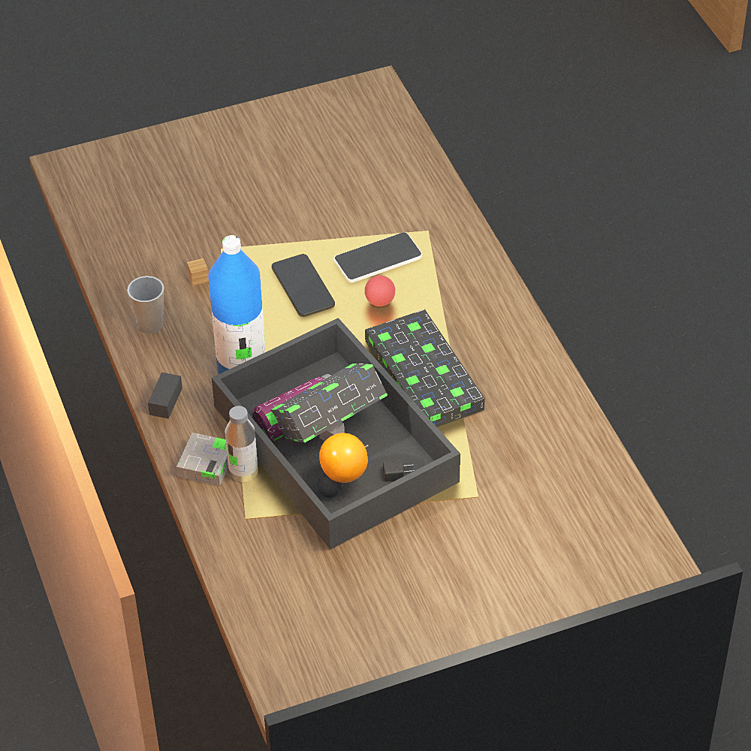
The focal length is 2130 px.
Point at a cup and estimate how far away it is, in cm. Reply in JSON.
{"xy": [147, 303], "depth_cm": 379.7}
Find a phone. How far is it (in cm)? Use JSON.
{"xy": [303, 285], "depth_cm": 393.3}
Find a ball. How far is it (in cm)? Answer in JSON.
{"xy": [328, 486], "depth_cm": 356.7}
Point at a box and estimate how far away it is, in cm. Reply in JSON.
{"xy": [425, 367], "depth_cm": 375.7}
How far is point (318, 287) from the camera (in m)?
3.93
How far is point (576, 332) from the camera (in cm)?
473.9
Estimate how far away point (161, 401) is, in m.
3.71
